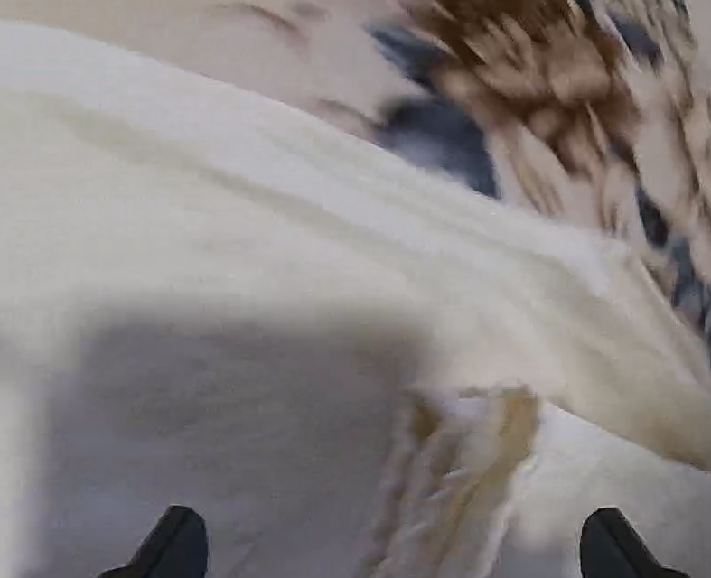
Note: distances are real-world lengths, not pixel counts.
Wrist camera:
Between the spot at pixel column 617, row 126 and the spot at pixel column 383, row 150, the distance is 14.5cm.
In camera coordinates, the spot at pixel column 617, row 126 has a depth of 26.3cm.
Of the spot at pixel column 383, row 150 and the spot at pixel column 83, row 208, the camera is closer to the spot at pixel column 83, row 208.
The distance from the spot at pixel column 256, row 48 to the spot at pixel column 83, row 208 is 9.2cm.
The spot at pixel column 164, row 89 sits 18.2cm from the camera.
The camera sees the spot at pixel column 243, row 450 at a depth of 15.6cm.
